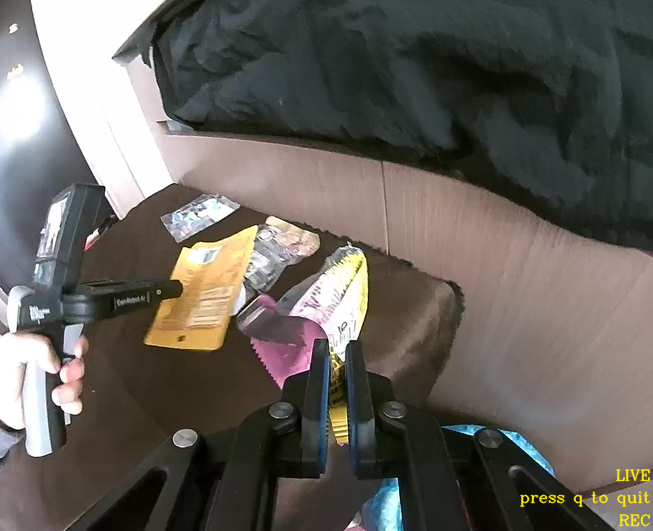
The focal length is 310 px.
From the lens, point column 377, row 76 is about 143 mm away.
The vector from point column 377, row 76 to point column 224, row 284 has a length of 227 mm.
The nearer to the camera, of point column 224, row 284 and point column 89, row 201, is point column 89, row 201.
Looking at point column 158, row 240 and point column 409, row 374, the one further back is point column 158, row 240.
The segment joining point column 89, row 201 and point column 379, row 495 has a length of 419 mm.
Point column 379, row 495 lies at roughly 299 mm from the camera.
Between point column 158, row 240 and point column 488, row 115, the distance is 409 mm.
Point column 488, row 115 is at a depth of 123 mm.
